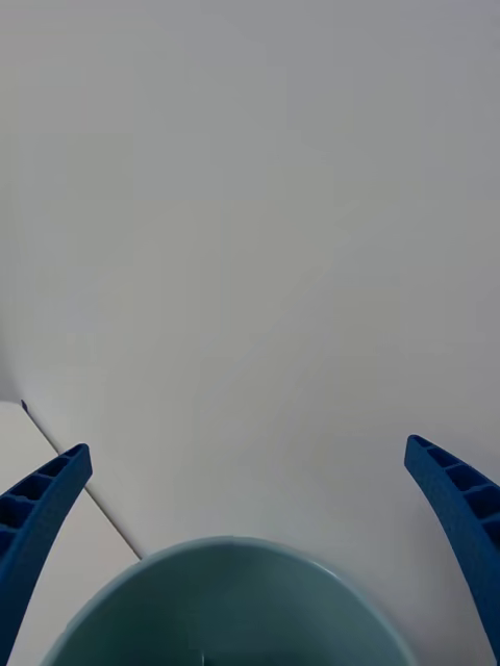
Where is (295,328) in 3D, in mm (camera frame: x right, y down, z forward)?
(26, -4, 212)

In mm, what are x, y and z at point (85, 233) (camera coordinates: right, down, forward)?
(-137, -88, 350)

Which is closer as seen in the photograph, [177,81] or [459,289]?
[459,289]

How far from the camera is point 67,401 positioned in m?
0.50

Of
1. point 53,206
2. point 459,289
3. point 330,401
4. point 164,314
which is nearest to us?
point 459,289

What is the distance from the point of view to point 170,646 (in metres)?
0.24

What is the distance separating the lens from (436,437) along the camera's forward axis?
0.563ft

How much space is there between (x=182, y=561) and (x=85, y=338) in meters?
0.26

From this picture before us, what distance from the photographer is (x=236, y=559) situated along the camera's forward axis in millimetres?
225

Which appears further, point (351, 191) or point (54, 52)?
point (54, 52)

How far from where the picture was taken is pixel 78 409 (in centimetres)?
47.8

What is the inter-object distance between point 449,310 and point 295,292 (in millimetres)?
74

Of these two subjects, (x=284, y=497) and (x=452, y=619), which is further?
(x=284, y=497)

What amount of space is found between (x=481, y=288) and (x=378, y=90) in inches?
3.28

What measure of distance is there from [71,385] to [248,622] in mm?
330

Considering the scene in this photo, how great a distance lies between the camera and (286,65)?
0.18m

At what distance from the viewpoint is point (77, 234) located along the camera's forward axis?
36.2cm

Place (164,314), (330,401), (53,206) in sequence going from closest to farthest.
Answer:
(330,401), (164,314), (53,206)

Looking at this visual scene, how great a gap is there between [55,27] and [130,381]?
0.28 m

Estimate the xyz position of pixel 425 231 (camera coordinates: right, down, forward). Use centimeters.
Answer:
(6.8, -3.9, 15.3)

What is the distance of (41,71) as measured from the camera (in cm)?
33.4

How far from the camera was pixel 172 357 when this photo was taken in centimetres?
30.4

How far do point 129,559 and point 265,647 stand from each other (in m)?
0.25
